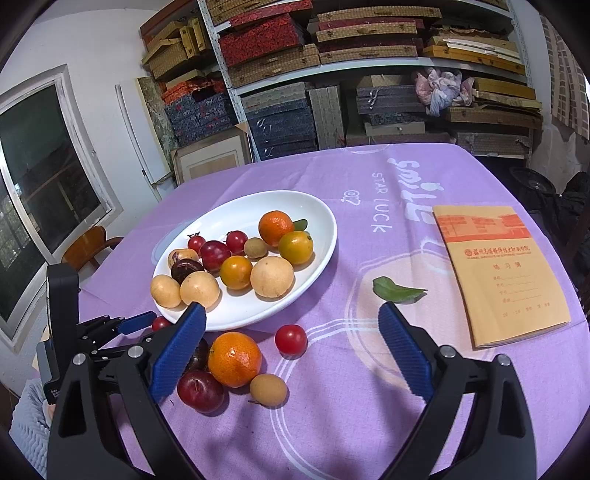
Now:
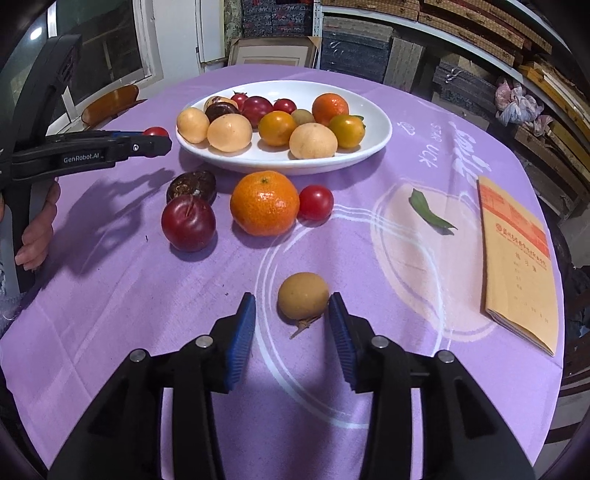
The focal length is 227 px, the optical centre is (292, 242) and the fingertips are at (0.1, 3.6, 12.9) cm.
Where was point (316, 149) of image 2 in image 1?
[276, 287]
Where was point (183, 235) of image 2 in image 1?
[201, 404]
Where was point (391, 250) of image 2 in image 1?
[371, 347]
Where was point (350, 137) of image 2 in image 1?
[301, 255]
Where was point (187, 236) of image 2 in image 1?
[205, 404]
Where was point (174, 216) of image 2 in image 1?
[187, 393]
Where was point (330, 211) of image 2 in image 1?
[306, 341]
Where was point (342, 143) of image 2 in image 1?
[296, 263]
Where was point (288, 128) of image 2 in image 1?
[245, 272]
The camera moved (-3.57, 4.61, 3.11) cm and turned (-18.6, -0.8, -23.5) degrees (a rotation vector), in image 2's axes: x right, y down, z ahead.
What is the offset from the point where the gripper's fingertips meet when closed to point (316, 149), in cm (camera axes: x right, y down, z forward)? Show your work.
Same point in image 1: (276, 287)
Lens distortion: too large to triangulate
Estimated depth: about 18.8 cm
Right of the camera: about 2.2 cm
Down from the camera: about -8.2 cm
From the fingertips = (right, down, depth) - fingertips = (2.2, -8.2, 18.8) - (0.1, 3.6, 12.9) = (2.1, -11.8, 5.9) cm
Would closing now pinch that exact spot? no
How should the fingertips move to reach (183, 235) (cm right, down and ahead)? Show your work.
Same point in image 1: (201, 404)
Lens distortion: too large to triangulate
Estimated depth: about 13.5 cm
Right of the camera: about -7.0 cm
Down from the camera: about -0.5 cm
From the fingertips = (right, down, depth) - fingertips = (-7.0, -0.5, 13.5) - (0.1, 3.6, 12.9) = (-7.1, -4.1, 0.6) cm
Would closing now pinch that exact spot? no
